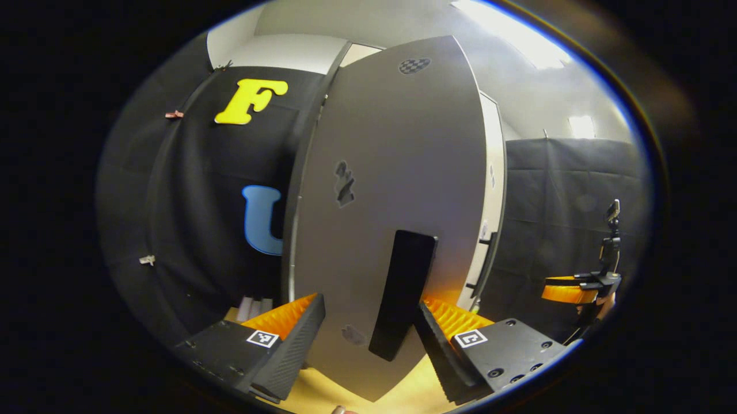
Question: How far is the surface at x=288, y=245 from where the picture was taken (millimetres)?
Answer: Depth: 303mm.

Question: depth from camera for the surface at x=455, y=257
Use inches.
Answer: It's about 4.8in away.

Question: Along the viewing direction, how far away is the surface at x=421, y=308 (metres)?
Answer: Somewhere near 0.116m.

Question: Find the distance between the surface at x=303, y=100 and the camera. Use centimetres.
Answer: That's 73.6cm.

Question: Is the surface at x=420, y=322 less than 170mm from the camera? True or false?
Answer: True

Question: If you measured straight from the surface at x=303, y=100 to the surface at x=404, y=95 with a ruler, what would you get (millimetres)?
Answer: Approximately 842mm.

